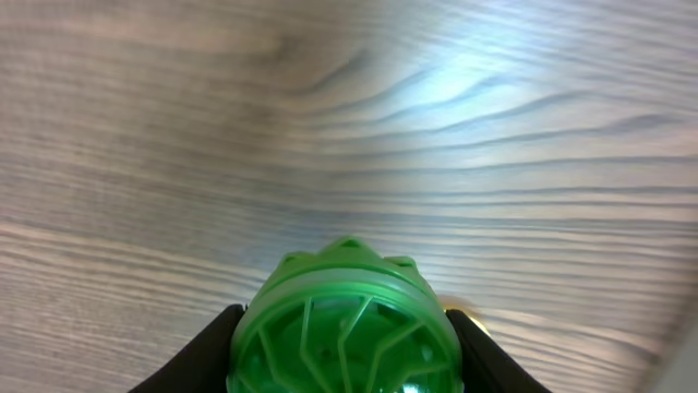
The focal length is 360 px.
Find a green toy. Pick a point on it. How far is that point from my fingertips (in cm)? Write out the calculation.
Where the fingertips would meet: pixel (347, 323), depth ≈ 9.5 cm
Green toy: pixel (345, 329), depth ≈ 7.2 cm
Forward = object depth − fingertip depth = 7.2 − 9.5 = -2.3 cm
Right of the fingertips ≈ 0.0 cm
Down from the fingertips ≈ -0.7 cm
Distance = √(forward² + right² + down²) = √((-2.3)² + 0.0² + (-0.7)²) = 2.4 cm
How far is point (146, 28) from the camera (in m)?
0.159
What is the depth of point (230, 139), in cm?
17.4
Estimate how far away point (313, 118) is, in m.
0.170
